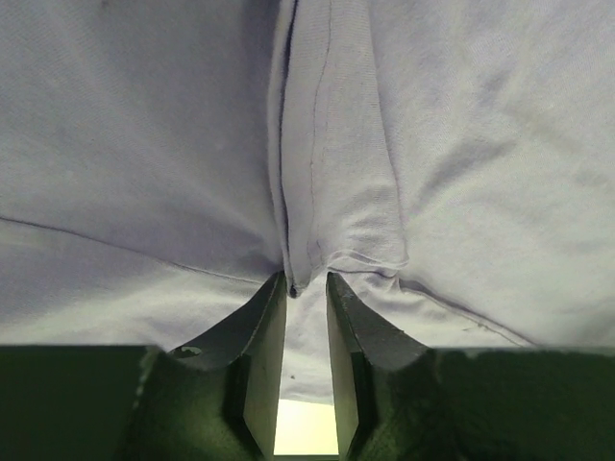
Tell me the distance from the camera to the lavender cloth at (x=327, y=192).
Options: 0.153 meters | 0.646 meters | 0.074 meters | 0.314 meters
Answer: 0.153 meters
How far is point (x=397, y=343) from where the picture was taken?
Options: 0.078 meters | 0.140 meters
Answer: 0.078 meters
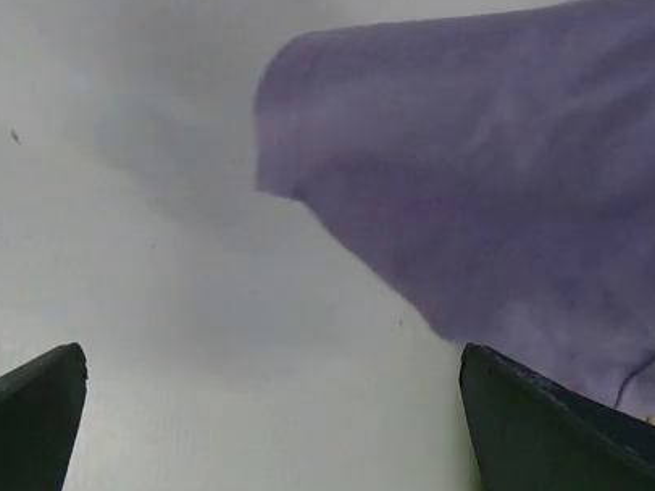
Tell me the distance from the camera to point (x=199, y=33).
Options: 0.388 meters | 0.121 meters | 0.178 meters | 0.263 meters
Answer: 0.388 meters
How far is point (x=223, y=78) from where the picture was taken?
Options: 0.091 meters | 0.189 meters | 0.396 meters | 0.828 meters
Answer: 0.396 meters
